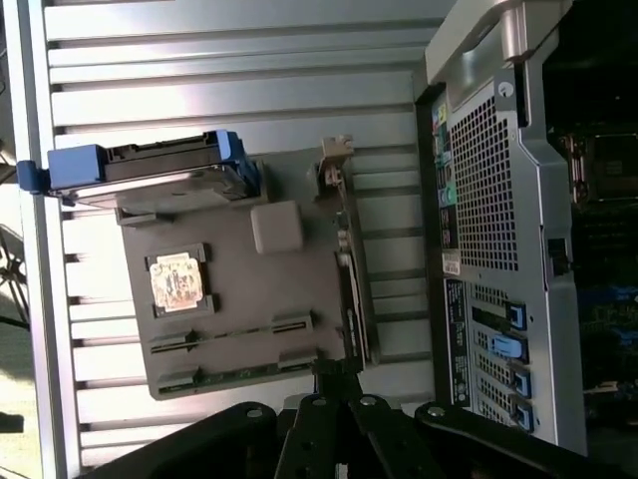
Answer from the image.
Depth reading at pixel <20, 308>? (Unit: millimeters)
1154 mm
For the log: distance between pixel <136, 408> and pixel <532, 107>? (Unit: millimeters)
401 mm
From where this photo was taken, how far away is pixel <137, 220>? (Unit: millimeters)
321 mm
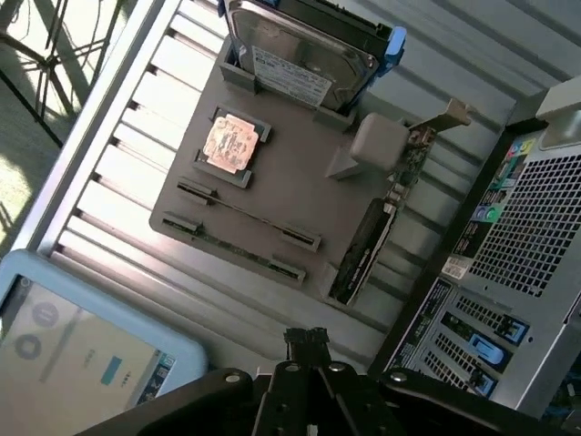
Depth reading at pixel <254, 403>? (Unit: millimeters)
96 mm
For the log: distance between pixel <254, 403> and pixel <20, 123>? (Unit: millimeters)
1396 mm
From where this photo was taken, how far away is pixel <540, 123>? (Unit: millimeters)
317 mm
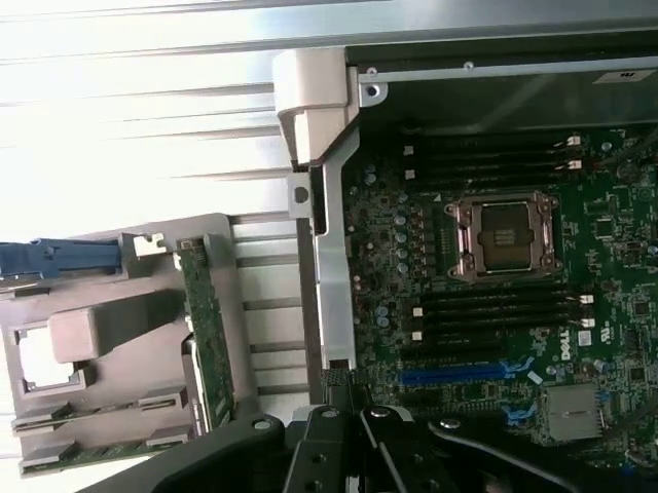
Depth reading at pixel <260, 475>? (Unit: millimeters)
94 mm
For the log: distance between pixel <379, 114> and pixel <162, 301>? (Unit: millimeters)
237 mm
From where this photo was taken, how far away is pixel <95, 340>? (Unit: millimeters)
226 mm
